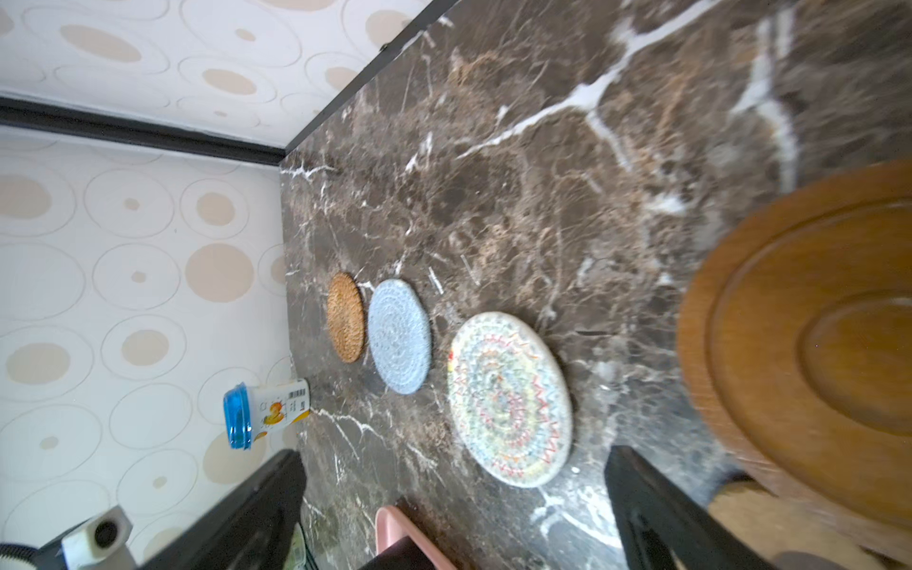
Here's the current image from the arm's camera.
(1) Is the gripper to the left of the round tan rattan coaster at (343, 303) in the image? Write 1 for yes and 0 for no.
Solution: 0
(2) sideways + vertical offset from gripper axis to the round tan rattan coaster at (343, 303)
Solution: left 13.7 centimeters, down 11.6 centimeters
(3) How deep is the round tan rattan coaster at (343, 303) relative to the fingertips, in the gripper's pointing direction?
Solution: 28.9 centimeters
